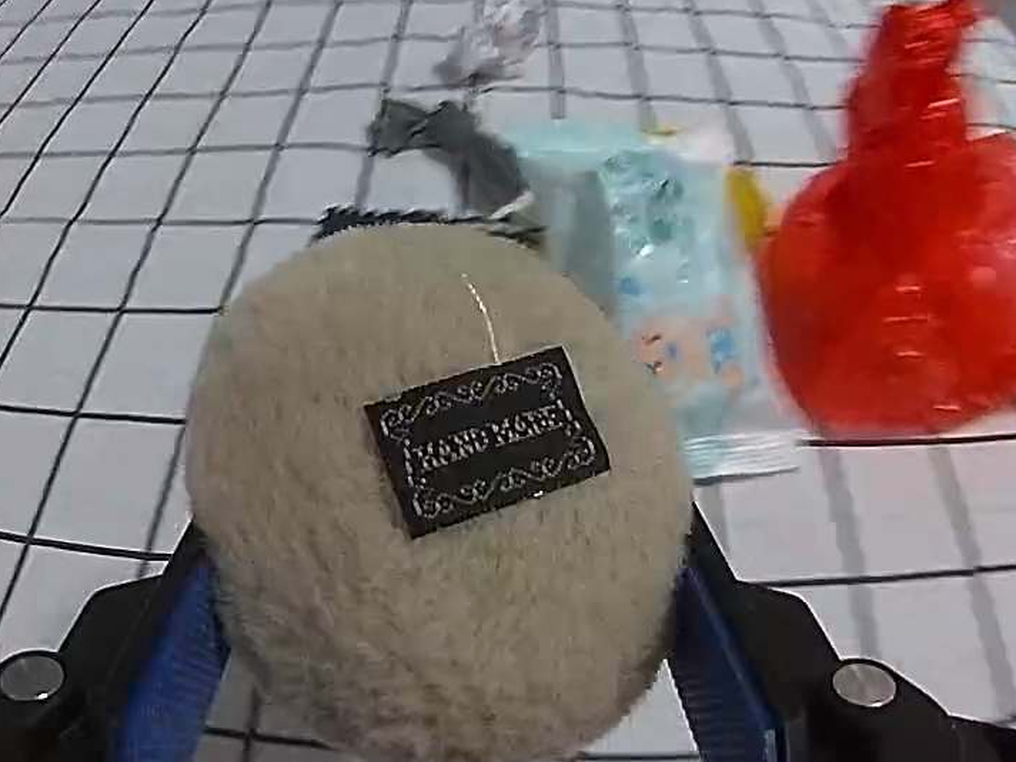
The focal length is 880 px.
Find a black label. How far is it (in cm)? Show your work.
Pixel: (488, 454)
Endpoints: (385, 473), (585, 407)
Span in pixels = √((585 − 385)² + (473 − 407)²) = 211 px
Real span ≈ 2.4 cm
Depth = focal length × real span ÷ span in pixels = 880 × 2.4 ÷ 211 = 10.0 cm
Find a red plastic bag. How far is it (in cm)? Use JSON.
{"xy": [925, 286], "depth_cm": 22.8}
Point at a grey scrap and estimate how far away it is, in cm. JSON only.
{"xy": [440, 137], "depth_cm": 34.2}
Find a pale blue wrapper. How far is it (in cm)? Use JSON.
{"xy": [664, 306], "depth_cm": 23.1}
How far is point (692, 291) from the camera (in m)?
0.234
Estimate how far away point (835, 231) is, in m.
0.242
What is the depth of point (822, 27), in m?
0.431
